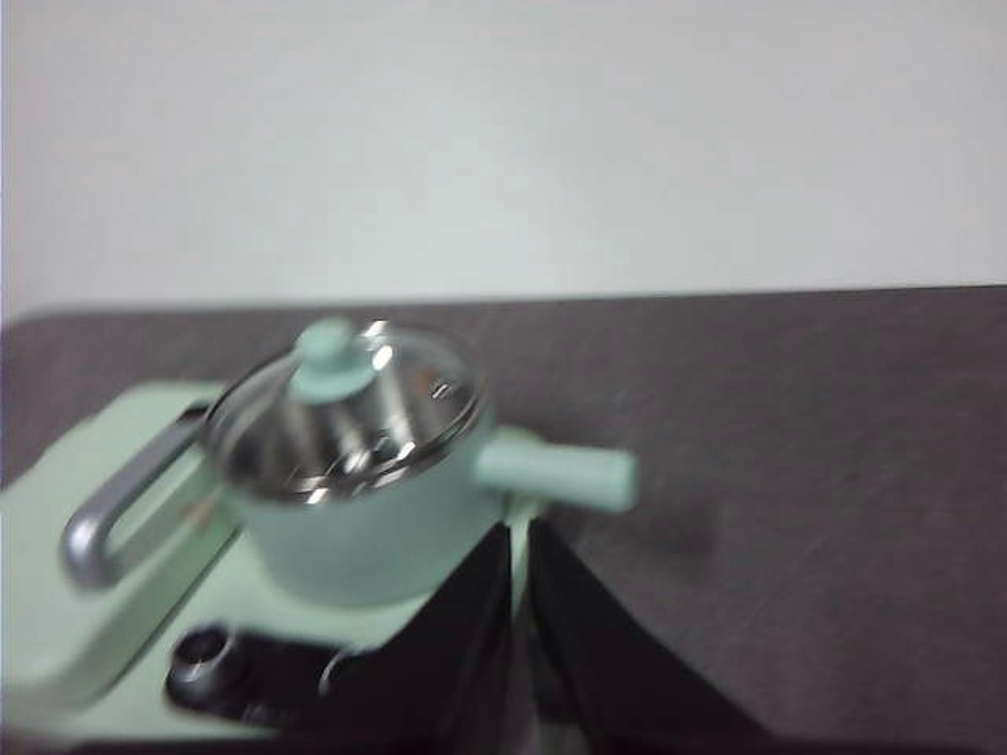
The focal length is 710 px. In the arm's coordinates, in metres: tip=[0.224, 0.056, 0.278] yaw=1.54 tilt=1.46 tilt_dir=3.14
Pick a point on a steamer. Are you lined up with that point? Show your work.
Steamer: pixel (370, 537)
Spot straight below the gripper: below the picture
Gap right in the picture ≈ -0.102 m
Gap up in the picture ≈ 0.182 m
Picture right, in the arm's axes = (cos(yaw), sin(yaw)) = (cos(1.54), sin(1.54)) = (0.031, 1.000)
Picture up, in the arm's axes = (-sin(yaw), cos(yaw)) = (-1.000, 0.031)
Move = gap right * picture right + gap up * picture up = -0.102 * (0.031, 1.000) + 0.182 * (-1.000, 0.031) = (-0.185, -0.096) m
Target = tip + move = (0.224, 0.056) + (-0.185, -0.096) = (0.039, -0.040) m
Distance to move = sqrt((-0.185)^2 + (-0.096)^2) = 0.208 m
Lined up (within 0.02 m)? 0.208 >= 0.02, so no
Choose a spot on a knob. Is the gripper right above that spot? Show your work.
Knob: pixel (328, 351)
Spot straight below the gripper: below the picture
Gap right in the picture ≈ -0.114 m
Gap up in the picture ≈ 0.243 m
Picture right, in the arm's axes = (cos(yaw), sin(yaw)) = (cos(1.54), sin(1.54)) = (0.031, 1.000)
Picture up, in the arm's axes = (-sin(yaw), cos(yaw)) = (-1.000, 0.031)
Move = gap right * picture right + gap up * picture up = -0.114 * (0.031, 1.000) + 0.243 * (-1.000, 0.031) = (-0.247, -0.106) m
Target = tip + move = (0.224, 0.056) + (-0.247, -0.106) = (-0.023, -0.050) m
Distance to move = sqrt((-0.247)^2 + (-0.106)^2) = 0.269 m
Lined up (within 0.02 m)? 0.269 >= 0.02, so no
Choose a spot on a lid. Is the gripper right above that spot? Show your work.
Lid: pixel (348, 412)
Spot straight below the gripper: below the picture
Gap right in the picture ≈ -0.110 m
Gap up in the picture ≈ 0.233 m
Picture right, in the arm's axes = (cos(yaw), sin(yaw)) = (cos(1.54), sin(1.54)) = (0.031, 1.000)
Picture up, in the arm's axes = (-sin(yaw), cos(yaw)) = (-1.000, 0.031)
Move = gap right * picture right + gap up * picture up = -0.110 * (0.031, 1.000) + 0.233 * (-1.000, 0.031) = (-0.236, -0.103) m
Target = tip + move = (0.224, 0.056) + (-0.236, -0.103) = (-0.012, -0.047) m
Distance to move = sqrt((-0.236)^2 + (-0.103)^2) = 0.257 m
Lined up (within 0.02 m)? 0.257 >= 0.02, so no
